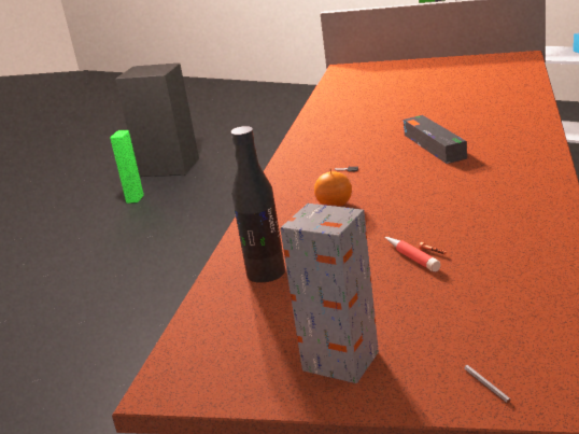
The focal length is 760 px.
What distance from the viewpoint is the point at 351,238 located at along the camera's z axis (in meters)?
0.835

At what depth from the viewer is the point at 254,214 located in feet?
3.552

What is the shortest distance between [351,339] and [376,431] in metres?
0.103

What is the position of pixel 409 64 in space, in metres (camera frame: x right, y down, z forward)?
(0.335, -0.426, 2.094)

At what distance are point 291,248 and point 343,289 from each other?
0.074 meters

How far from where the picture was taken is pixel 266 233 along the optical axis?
109.9cm

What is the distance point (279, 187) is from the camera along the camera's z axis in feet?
4.727

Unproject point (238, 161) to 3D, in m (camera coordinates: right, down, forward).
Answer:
(-0.072, -0.079, 1.067)

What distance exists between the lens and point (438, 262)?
108.7 centimetres

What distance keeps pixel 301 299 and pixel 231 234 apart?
1.428 feet

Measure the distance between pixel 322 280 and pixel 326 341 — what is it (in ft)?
0.278

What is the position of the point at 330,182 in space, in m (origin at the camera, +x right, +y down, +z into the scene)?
(0.071, -0.059, 1.294)

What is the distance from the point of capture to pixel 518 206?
1240 mm

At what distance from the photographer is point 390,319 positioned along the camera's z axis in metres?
1.002

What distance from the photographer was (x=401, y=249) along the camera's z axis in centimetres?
114.0

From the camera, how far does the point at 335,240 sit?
0.812 m
